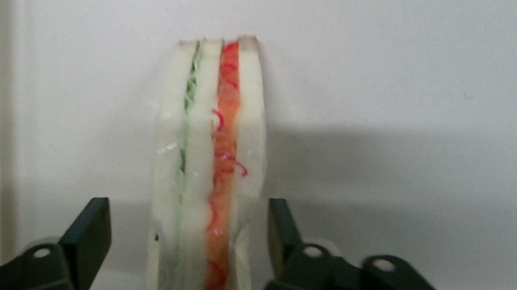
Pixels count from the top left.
[INFO] jaw alignment to the cream tray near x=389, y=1: 11.1 cm right, 9.5 cm up
[INFO] TCP correction for the sandwich: 0.7 cm right, 2.2 cm up
[INFO] remaining gripper advance to the cream tray: 6.7 cm
